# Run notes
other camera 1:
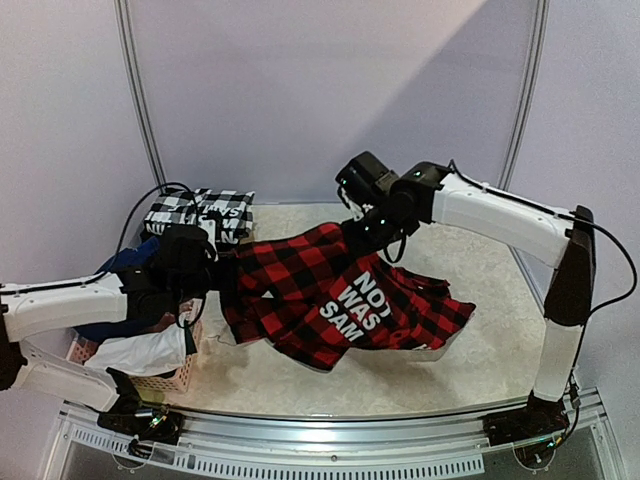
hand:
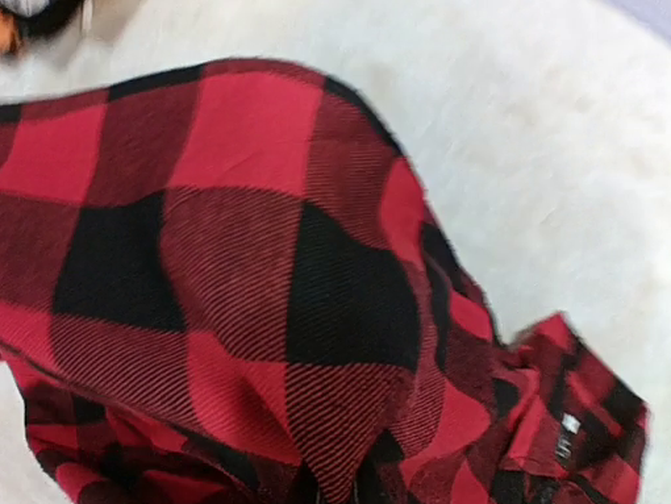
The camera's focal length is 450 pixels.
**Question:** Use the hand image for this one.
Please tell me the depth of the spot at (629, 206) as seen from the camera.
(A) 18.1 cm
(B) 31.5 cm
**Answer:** (B) 31.5 cm

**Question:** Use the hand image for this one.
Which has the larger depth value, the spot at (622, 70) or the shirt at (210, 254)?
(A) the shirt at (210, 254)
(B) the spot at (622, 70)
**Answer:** (B) the spot at (622, 70)

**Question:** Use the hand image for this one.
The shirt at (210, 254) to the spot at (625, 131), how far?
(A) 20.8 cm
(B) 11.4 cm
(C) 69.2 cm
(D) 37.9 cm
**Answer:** (D) 37.9 cm

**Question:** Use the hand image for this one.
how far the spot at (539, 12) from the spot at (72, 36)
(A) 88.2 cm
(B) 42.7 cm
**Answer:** (B) 42.7 cm

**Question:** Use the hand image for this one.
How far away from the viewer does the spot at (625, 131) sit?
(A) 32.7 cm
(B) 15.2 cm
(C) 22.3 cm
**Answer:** (A) 32.7 cm

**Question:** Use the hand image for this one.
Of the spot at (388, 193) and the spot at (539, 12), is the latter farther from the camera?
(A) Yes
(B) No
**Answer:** (A) Yes

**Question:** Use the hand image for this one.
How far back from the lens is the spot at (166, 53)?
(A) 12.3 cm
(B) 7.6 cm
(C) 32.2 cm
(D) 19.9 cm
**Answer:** (C) 32.2 cm

